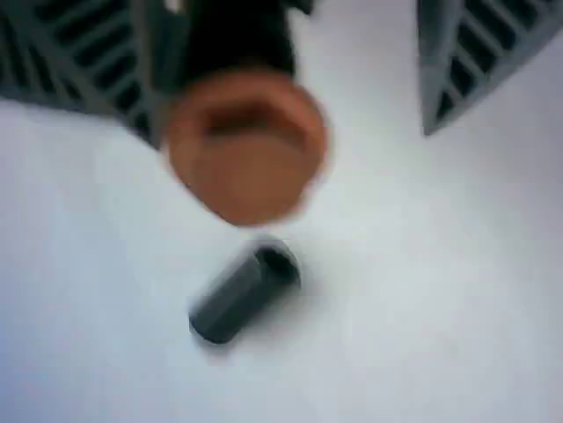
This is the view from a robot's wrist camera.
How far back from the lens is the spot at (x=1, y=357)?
207 millimetres

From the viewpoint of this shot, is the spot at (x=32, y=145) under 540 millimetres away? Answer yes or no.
yes

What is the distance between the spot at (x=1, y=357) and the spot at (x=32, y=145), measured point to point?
121 millimetres

